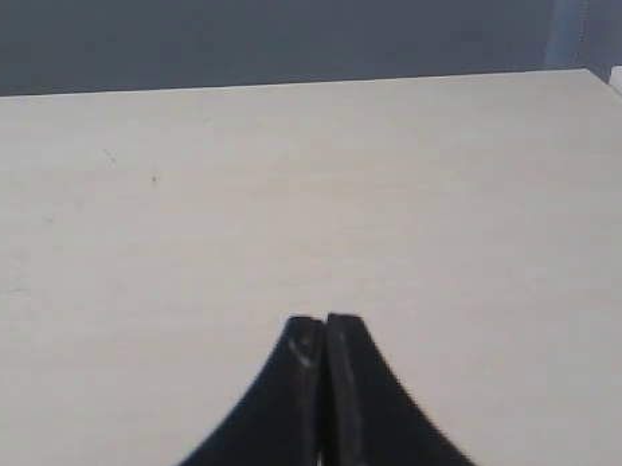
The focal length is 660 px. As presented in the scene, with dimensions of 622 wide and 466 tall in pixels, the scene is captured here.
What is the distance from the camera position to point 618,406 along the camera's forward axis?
1.048 feet

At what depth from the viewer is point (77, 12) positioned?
0.836 meters

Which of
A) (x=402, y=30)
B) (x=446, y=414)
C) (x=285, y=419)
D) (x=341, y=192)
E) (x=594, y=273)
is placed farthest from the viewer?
(x=402, y=30)

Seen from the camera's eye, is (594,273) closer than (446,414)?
No

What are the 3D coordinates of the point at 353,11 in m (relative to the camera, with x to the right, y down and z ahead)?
(0.057, -0.294, 0.861)

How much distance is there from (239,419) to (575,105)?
0.560 metres

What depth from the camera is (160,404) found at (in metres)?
0.327

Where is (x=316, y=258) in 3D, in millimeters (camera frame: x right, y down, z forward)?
(3, 16, 416)

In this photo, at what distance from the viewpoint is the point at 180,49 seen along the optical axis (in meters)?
0.874

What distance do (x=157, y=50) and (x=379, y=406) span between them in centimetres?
85.7

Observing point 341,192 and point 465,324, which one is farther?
point 341,192

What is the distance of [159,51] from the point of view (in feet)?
2.871

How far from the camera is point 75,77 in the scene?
0.897m

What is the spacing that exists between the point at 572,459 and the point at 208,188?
0.294 meters

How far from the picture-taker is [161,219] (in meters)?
0.452

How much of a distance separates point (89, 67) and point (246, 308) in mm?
627

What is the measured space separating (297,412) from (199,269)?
32.9cm

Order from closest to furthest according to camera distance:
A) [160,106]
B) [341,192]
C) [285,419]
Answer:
1. [285,419]
2. [341,192]
3. [160,106]

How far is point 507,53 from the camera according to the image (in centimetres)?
91.1

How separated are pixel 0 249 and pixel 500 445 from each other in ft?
1.042

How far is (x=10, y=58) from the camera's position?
0.871m

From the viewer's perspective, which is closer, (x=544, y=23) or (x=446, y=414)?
(x=446, y=414)

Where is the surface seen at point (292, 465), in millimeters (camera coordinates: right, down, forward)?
(-2, 25, 73)
